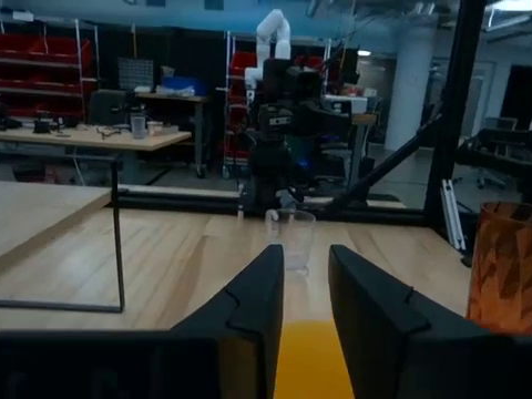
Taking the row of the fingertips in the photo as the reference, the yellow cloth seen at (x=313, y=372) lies below it.
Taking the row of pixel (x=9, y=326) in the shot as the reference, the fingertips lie above it.
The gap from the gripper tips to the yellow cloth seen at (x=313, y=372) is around 17.3 cm.
